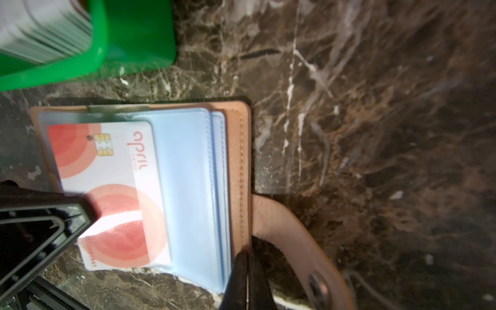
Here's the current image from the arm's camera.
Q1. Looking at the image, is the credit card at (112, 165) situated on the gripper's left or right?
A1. Left, as far as I can tell.

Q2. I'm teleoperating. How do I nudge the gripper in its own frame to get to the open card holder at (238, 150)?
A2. Shift 0.4 cm left, 5.5 cm up and 1.0 cm forward.

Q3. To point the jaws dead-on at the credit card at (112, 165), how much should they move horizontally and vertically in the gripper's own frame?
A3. To line the gripper up with the credit card at (112, 165) in its own frame, it should move 6.9 cm left and 4.6 cm up.

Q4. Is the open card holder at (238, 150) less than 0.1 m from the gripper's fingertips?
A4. Yes

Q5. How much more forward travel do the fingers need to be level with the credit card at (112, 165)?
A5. 1.5 cm or so.

